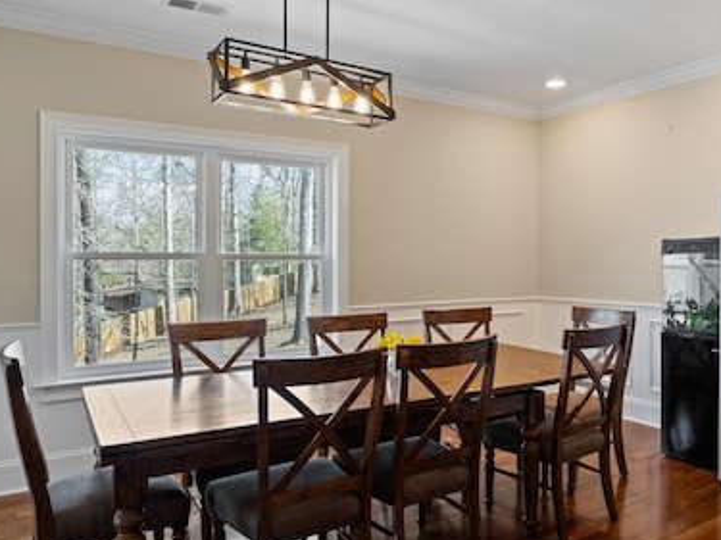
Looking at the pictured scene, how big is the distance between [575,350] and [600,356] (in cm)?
31

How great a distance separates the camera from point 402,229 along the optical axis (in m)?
5.05

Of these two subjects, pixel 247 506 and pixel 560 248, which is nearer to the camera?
pixel 247 506

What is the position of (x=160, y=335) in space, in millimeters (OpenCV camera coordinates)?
(-1283, 422, 4262)

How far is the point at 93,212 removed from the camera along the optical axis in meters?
4.08

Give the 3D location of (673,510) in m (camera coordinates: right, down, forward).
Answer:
(1.67, 1.28, 3.16)

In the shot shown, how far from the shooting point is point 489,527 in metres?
3.09

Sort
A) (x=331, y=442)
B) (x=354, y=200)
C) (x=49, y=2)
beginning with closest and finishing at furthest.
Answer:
1. (x=331, y=442)
2. (x=49, y=2)
3. (x=354, y=200)

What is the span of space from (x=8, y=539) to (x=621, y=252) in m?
4.39

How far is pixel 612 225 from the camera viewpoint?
16.3 feet

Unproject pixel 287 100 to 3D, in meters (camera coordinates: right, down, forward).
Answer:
(-0.30, -0.71, 2.65)

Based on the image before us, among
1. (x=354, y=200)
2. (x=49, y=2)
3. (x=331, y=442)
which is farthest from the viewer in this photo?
(x=354, y=200)

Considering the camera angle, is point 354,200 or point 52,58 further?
point 354,200

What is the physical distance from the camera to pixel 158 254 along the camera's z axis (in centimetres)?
423

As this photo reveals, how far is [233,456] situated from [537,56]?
3347 millimetres

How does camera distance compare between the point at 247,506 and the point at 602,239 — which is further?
the point at 602,239

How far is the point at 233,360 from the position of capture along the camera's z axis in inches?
137

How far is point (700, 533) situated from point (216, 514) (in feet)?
7.43

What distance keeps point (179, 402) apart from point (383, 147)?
2.89 meters

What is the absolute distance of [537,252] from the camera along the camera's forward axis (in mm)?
5730

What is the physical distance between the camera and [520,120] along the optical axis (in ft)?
18.4

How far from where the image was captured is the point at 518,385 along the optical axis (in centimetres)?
283

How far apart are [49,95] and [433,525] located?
3.27 meters
